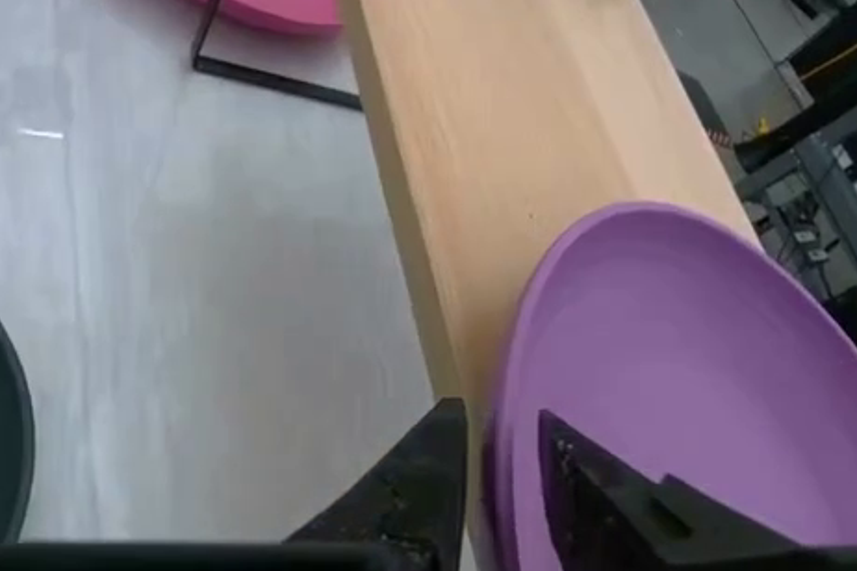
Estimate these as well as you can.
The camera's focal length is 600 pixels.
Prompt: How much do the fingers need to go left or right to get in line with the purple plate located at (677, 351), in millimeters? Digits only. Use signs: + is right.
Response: +64

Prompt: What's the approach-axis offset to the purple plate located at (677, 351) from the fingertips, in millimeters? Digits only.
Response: 71

